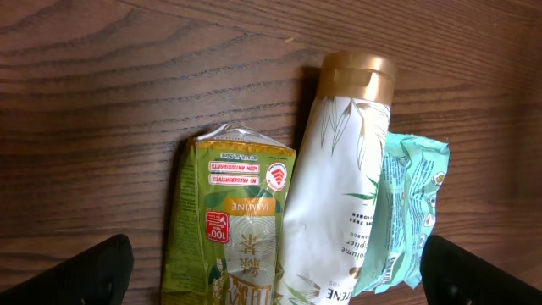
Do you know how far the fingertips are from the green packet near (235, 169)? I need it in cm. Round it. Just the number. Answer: 5
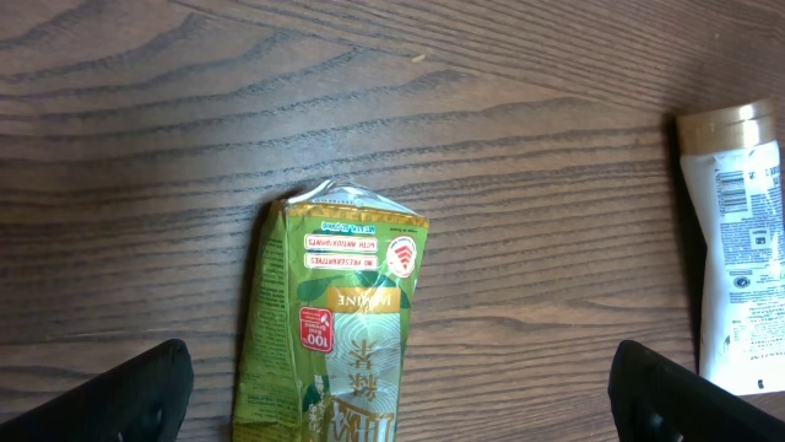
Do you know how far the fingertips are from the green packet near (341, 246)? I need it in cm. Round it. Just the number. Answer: 5
